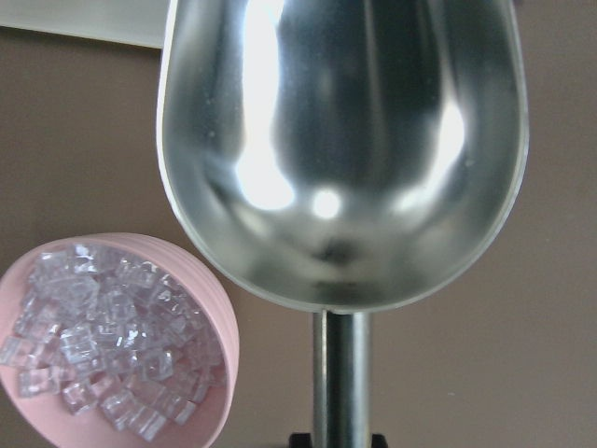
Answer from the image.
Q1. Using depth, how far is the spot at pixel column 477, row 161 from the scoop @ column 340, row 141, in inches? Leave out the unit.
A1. 1.7

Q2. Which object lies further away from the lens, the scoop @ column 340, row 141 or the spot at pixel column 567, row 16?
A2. spot at pixel column 567, row 16

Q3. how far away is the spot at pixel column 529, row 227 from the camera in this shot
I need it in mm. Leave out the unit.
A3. 329

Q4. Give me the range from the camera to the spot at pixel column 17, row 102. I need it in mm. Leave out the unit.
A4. 385

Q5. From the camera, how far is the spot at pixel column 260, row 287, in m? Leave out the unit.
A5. 0.127

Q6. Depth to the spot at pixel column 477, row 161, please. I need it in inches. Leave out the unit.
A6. 5.4

